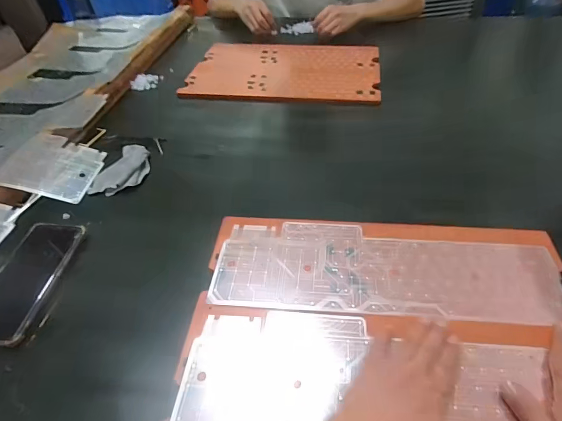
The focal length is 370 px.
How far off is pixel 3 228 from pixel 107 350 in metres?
0.25

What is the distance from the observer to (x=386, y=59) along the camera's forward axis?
1.20 metres

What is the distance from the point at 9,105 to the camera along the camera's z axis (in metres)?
0.84

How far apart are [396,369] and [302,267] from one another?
0.16 meters

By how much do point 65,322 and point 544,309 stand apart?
545 millimetres

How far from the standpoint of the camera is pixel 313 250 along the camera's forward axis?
0.47 m

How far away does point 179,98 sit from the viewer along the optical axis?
778mm

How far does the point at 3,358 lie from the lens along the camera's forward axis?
40.9 centimetres

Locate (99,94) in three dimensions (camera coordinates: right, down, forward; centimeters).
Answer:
(-36.2, -23.3, 75.8)

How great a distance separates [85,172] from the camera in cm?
62.2

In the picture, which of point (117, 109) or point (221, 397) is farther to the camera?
point (117, 109)

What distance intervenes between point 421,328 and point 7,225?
22.08 inches

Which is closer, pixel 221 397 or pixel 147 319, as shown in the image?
pixel 221 397

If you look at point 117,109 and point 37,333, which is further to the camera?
point 117,109

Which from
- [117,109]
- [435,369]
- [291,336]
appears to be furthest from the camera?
[117,109]

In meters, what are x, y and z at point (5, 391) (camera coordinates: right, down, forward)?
(-0.278, 0.184, 0.388)

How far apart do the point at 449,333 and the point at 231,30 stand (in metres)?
1.10

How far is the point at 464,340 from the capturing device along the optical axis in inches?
14.61

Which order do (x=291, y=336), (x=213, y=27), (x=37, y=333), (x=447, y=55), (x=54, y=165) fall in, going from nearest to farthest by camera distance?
(x=291, y=336), (x=37, y=333), (x=54, y=165), (x=213, y=27), (x=447, y=55)

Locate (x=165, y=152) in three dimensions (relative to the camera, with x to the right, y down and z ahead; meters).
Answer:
(-0.201, -0.102, 0.659)

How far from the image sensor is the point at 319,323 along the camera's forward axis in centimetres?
40.3

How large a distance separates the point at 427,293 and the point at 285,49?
730 mm

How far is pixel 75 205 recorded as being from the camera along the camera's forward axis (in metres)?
0.58
